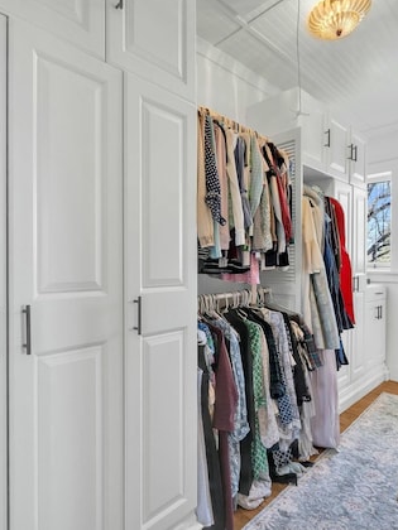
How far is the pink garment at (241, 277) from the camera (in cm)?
184.0
